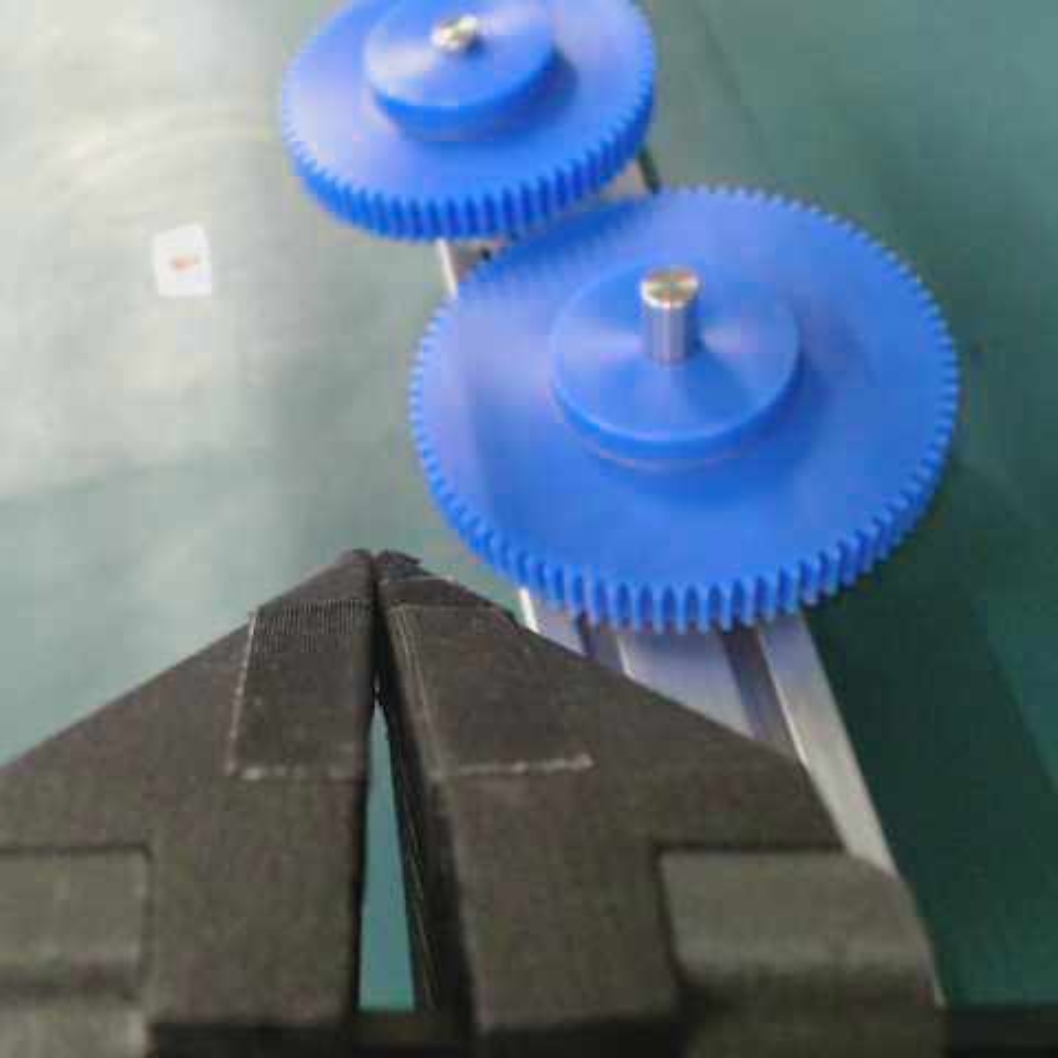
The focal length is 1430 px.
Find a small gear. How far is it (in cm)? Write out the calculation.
Location: (444, 120)
Endpoints: (283, 120), (649, 120)
Apparent span = 649 - 283 = 366 px
True span ~ 9.5 cm
Depth = focal length * true span / apparent span = 1430 * 9.5 / 366 = 37.1 cm
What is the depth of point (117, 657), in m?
0.371
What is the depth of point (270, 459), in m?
0.399
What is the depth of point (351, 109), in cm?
37.2
